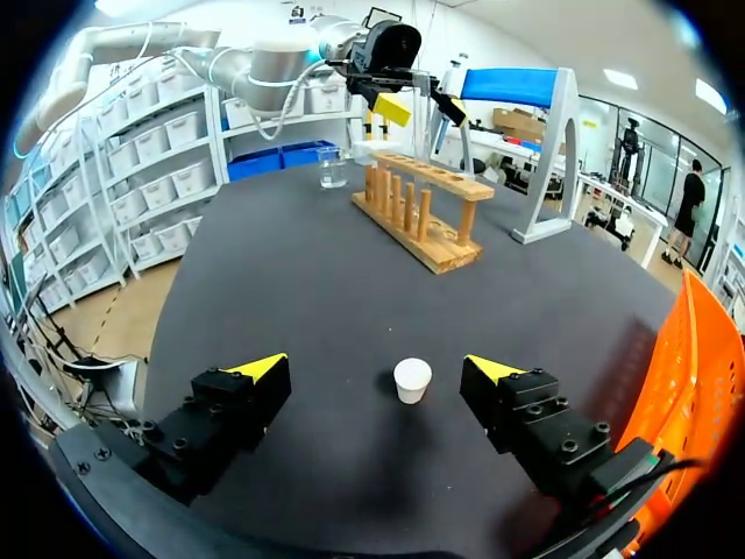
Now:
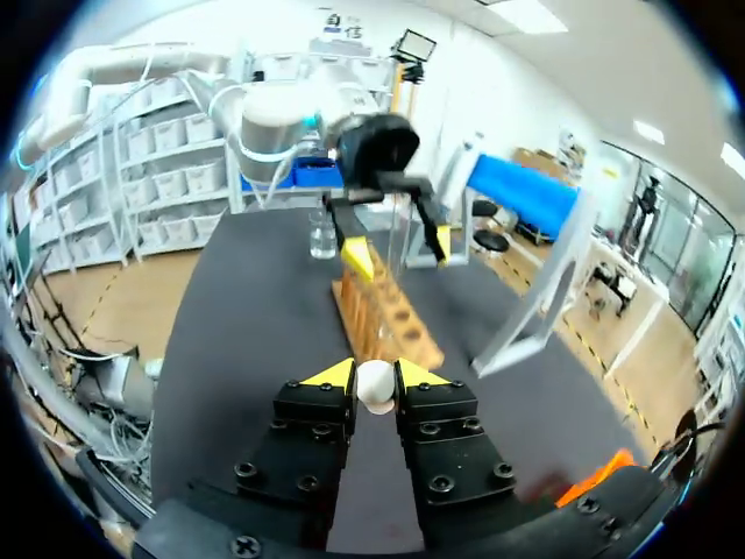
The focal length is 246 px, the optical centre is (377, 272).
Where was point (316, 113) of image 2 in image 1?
[320, 44]
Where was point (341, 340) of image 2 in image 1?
[376, 230]
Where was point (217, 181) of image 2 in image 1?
[205, 179]
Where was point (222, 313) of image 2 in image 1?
[239, 237]
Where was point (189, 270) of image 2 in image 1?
hidden
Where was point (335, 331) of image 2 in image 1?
[367, 225]
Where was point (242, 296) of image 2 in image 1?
[259, 221]
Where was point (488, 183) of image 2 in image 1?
[480, 87]
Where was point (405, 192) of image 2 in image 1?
[416, 79]
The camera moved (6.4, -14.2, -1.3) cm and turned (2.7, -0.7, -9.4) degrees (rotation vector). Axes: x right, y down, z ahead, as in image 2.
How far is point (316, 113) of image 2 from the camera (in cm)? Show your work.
Match in image 1: (320, 44)
Lens distortion: too large to triangulate
Depth ≈ 30.6 cm
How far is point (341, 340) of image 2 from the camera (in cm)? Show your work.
Match in image 1: (376, 230)
Lens distortion: small
With the camera's turn undone = (376, 230) rotated by (-2.7, 0.7, 9.4) degrees = (385, 242)
Disparity in y = 242 - 340 = -98 px
Pixels from centre = 242 - 272 = -30 px
Depth = (focal length * move down - pixels from centre * move ahead) / disparity = (246 * (-14.2) - (-30) * (-1.3)) / (-98) = (-3493.2 - 39) / (-98) = -3532.2 / (-98) = 36.0 cm
